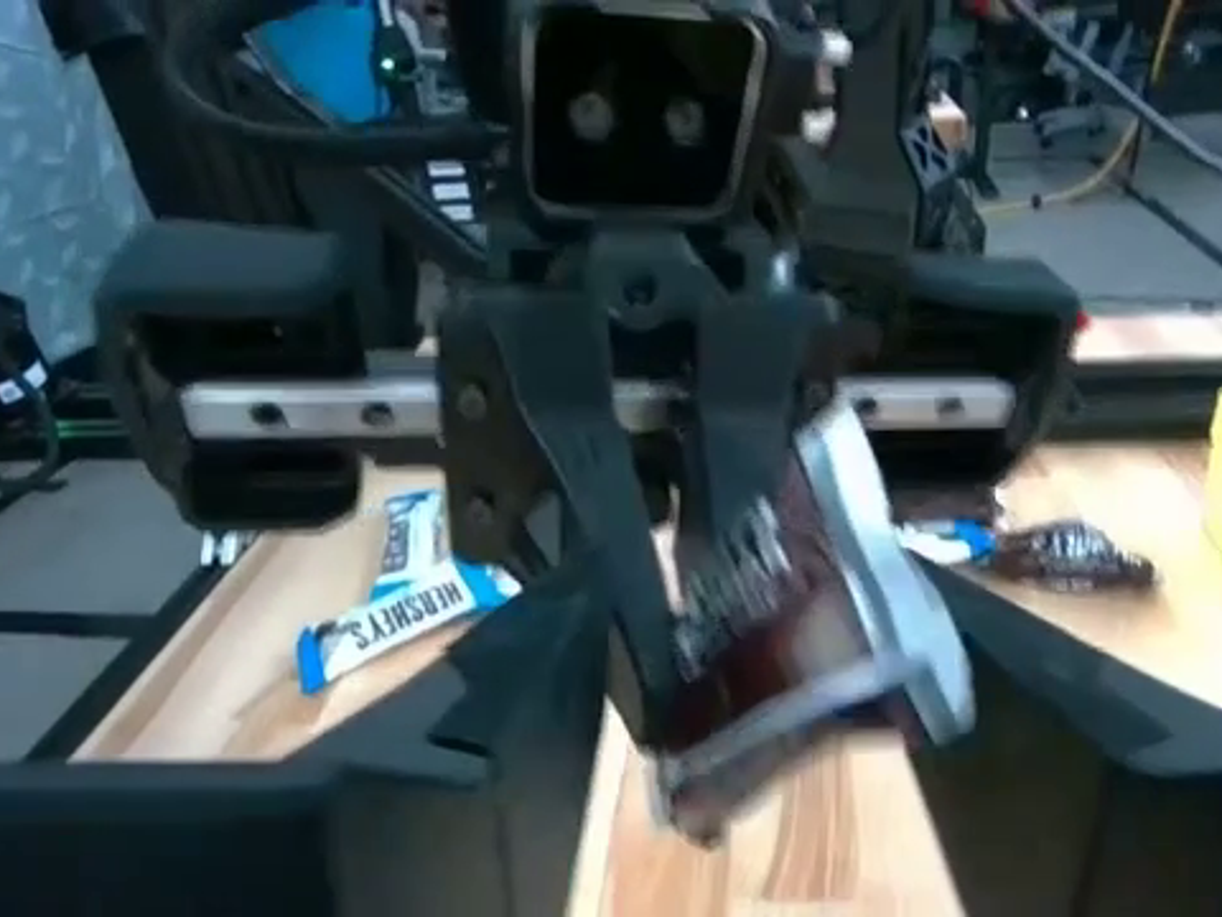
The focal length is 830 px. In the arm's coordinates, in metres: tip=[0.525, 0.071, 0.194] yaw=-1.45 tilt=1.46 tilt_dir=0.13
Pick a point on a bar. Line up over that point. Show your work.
Bar: at (767, 625)
Going straight down, the gripper lands: below the picture
Error right in the picture: about -0.001 m
Error up in the picture: about -0.013 m, ignoring height (the point only appears above the landing spot because of the viewpoint)
Picture right, in the arm's axes = (cos(yaw), sin(yaw)) = (cos(-1.45), sin(-1.45)) = (0.121, -0.993)
Picture up, in the arm's axes = (-sin(yaw), cos(yaw)) = (0.993, 0.121)
Move = error right * picture right + error up * picture up = -0.001 * (0.121, -0.993) + (-0.013) * (0.993, 0.121) = (-0.013, -0.001) m
Goal = tip + move = (0.525, 0.071) + (-0.013, -0.001) = (0.512, 0.070) m
Distance to move = sqrt((-0.013)^2 + (-0.001)^2) = 0.013 m
Lined up to begin with (within 0.02 m)? 0.013 < 0.02, so yes
